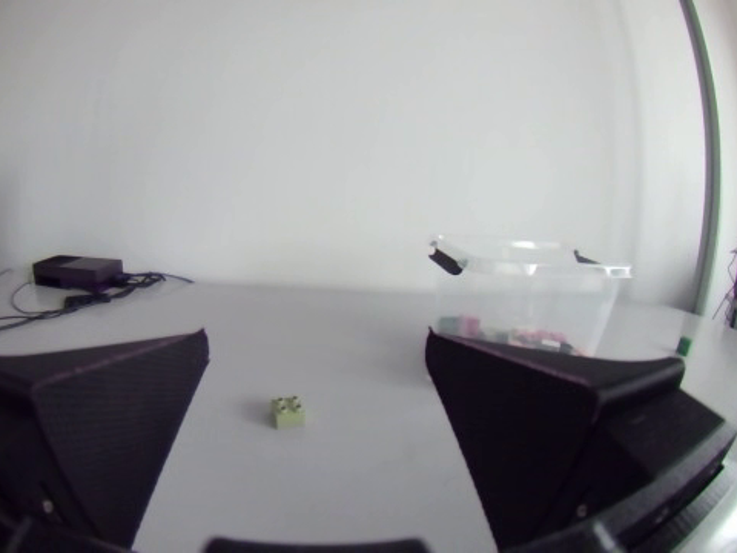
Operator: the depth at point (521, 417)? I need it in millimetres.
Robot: about 69 millimetres
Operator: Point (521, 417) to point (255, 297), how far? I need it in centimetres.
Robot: about 69.6 centimetres
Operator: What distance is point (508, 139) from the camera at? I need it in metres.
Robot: about 0.766 metres
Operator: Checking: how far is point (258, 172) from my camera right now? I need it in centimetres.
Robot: about 72.6 centimetres
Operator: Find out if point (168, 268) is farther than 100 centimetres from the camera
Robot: no
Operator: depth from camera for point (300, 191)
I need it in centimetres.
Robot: about 74.8 centimetres
